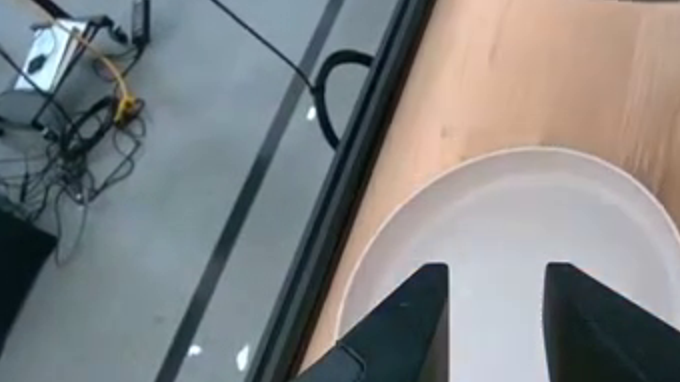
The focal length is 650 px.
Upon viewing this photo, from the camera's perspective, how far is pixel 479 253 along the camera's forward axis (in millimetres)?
353

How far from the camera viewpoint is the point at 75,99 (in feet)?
8.962

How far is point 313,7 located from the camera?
2272mm

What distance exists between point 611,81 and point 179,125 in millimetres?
2119

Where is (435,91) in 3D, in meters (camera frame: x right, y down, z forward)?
(0.065, -0.068, 0.436)

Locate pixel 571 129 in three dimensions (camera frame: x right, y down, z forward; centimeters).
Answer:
(13.3, -3.6, 35.7)

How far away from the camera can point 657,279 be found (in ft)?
0.941

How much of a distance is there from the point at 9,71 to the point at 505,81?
306.5 cm

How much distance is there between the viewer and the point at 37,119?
2.639 metres

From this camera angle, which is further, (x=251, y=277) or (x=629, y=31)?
(x=251, y=277)

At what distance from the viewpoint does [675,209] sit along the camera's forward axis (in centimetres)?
29.8

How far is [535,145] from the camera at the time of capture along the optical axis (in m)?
0.366

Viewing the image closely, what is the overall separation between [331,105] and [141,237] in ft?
2.566

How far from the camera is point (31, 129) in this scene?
2.685 meters

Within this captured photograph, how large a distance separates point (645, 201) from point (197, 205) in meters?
1.846

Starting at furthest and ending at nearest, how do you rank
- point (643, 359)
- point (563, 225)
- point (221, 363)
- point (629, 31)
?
point (221, 363), point (629, 31), point (563, 225), point (643, 359)

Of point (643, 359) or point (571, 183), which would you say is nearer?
point (643, 359)

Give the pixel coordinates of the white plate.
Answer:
[531,319]
